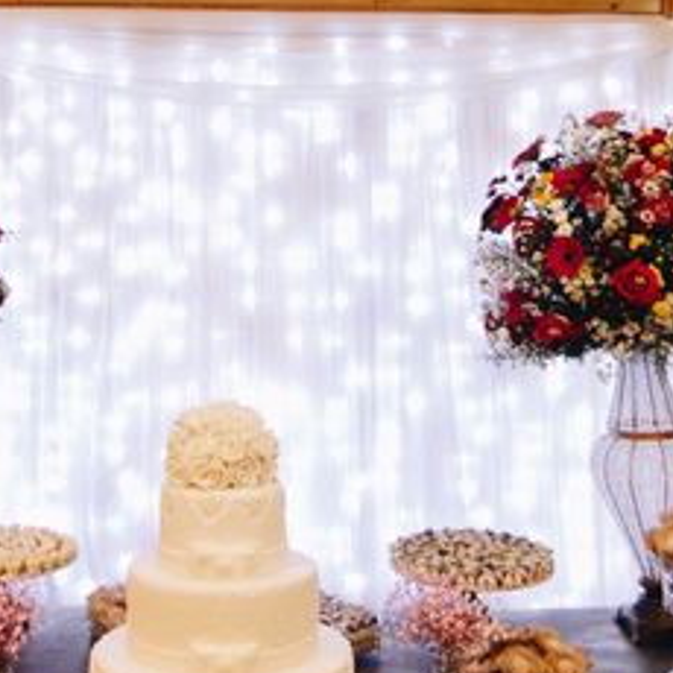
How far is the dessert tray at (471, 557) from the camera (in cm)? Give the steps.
Endpoints: (390, 561), (554, 561)
Physical span ~ 36.0 cm
Span in the image = 554 - 390 = 164 px
Focal length ~ 1080 px
Depth = focal length * physical span / span in the image = 1080 * 36.0 / 164 = 237.1 cm
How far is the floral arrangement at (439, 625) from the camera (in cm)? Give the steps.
Endpoints: (387, 598), (490, 636)
Physical span ~ 20.2 cm
Span in the image = sqrt((490 - 387)**2 + (636 - 598)**2) = 110 px
Depth = focal length * physical span / span in the image = 1080 * 20.2 / 110 = 198.3 cm
